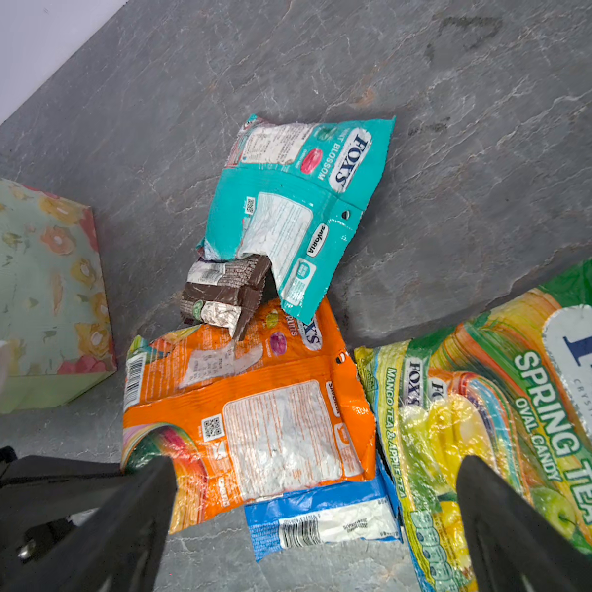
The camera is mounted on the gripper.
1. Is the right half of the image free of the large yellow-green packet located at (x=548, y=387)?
No
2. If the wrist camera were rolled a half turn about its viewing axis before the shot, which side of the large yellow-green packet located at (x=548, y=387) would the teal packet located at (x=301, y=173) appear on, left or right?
Right
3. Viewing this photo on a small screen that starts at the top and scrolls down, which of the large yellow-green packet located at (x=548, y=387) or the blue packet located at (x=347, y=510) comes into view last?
The blue packet
